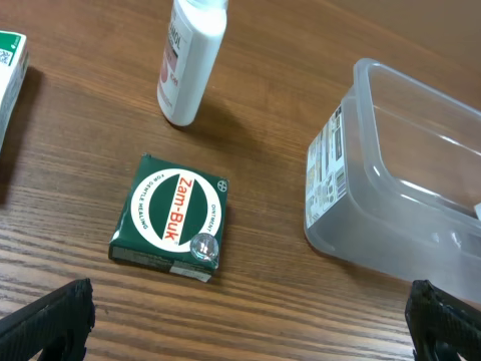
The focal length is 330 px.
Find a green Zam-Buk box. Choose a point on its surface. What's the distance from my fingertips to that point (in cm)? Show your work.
Where the fingertips would meet: at (248, 296), depth: about 9.5 cm
Green Zam-Buk box: at (167, 236), depth: about 18.8 cm
Forward = object depth - fingertip depth = 18.8 - 9.5 = 9.3 cm
Right of the fingertips: about -4.8 cm
Down from the fingertips: about -0.2 cm
Total distance = sqrt(forward^2 + right^2 + down^2) = sqrt(9.3^2 + (-4.8)^2 + (-0.2)^2) = 10.5 cm
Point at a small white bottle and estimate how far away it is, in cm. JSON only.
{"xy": [187, 43], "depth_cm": 20.7}
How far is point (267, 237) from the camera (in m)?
0.24
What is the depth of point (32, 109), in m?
0.23
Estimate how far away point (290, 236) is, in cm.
25.2
